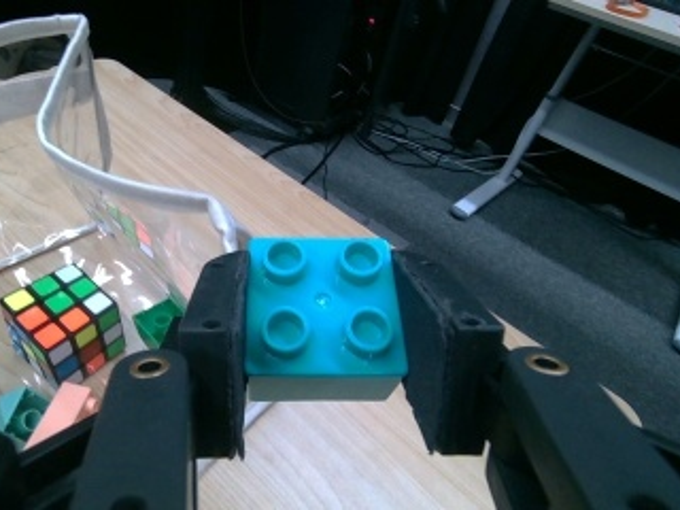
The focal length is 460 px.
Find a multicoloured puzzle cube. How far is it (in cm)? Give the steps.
Location: (62, 315)
Edge pixels: (40, 279), (91, 373)
Size in the image = sqrt((91 - 40)^2 + (373 - 279)^2) = 107 px
True size: about 7.5 cm
Distance = focal length * true size / size in the image = 460 * 7.5 / 107 = 32.2 cm
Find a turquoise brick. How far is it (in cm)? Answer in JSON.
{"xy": [326, 347], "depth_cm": 9.1}
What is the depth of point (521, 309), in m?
1.371
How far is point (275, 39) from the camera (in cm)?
158.4
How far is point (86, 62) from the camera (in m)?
0.300
